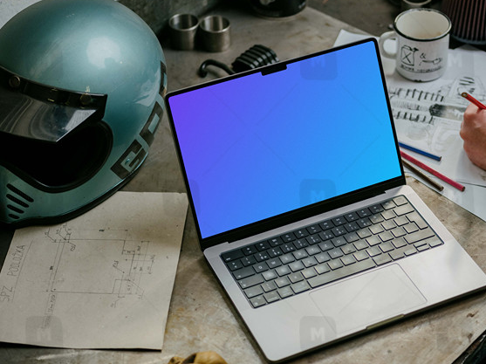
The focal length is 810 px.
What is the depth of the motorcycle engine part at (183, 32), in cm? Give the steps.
Endpoints: (183, 13), (183, 50)
True size ≈ 7.2 cm
Size in pixels = 50 - 13 = 37 px
Distance = focal length × true size / size in pixels = 810 × 7.2 / 37 = 157.6 cm
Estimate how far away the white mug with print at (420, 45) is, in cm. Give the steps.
Endpoints: (415, 8), (415, 81)
True size ≈ 13.0 cm
Size in pixels = 81 - 8 = 73 px
Distance = focal length × true size / size in pixels = 810 × 13.0 / 73 = 144.2 cm
